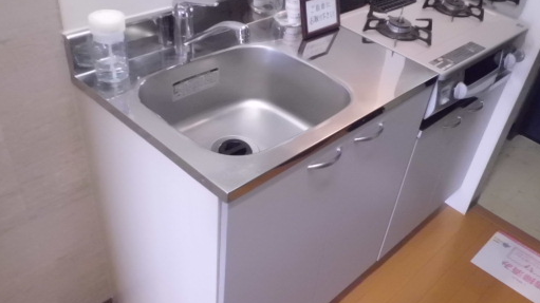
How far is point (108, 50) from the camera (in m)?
1.022
